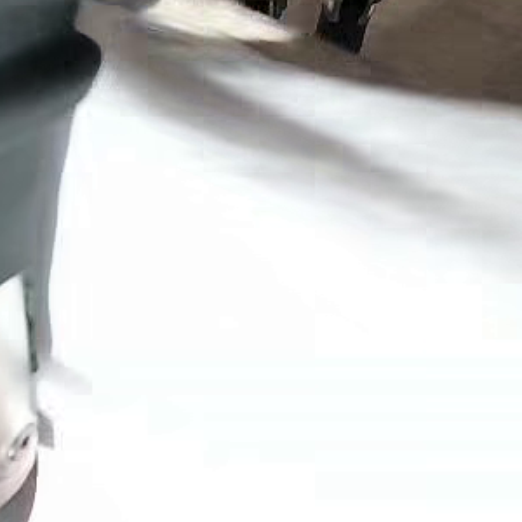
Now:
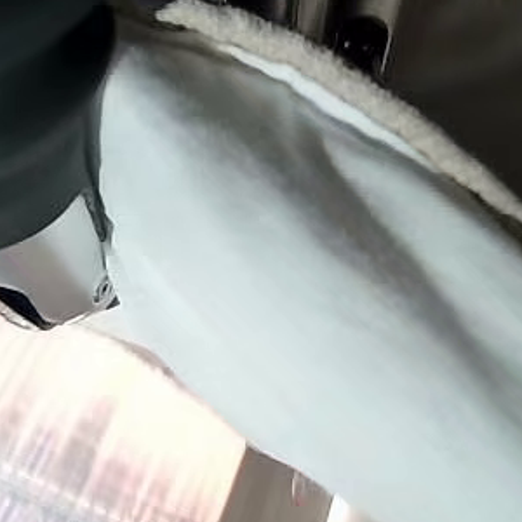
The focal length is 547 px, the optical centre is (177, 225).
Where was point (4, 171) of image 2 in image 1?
moved
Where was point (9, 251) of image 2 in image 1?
on the gripper
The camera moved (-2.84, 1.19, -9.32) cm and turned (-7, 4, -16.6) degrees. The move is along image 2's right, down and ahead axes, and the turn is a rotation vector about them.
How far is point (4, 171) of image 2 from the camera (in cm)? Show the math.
Match in image 1: it moved, so can't triangulate
Depth ≈ 8.7 cm
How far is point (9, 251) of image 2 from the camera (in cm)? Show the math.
Match in image 1: it moves with the camera, so can't triangulate
Depth ≈ 10.6 cm
